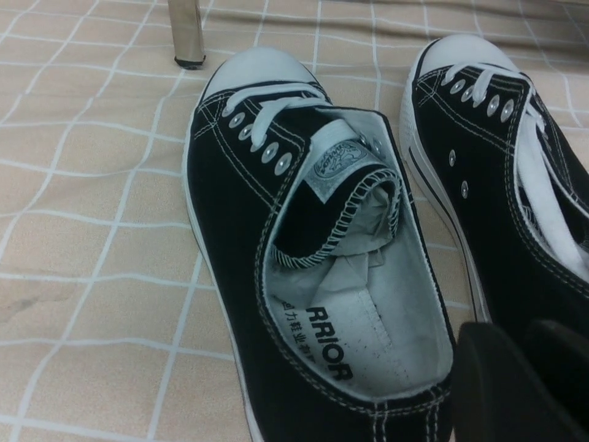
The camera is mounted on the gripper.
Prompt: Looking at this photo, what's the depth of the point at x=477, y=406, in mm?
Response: 90 millimetres or so.

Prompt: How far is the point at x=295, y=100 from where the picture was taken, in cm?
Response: The point at x=295, y=100 sits about 26.6 centimetres away.

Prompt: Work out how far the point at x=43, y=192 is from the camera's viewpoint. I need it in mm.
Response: The point at x=43, y=192 sits about 307 millimetres away.

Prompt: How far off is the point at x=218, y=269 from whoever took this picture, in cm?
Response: The camera is 23.6 centimetres from the point at x=218, y=269.

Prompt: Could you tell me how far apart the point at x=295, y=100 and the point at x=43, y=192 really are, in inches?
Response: Somewhere around 5.9 inches.

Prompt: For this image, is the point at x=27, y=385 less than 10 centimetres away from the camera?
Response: No

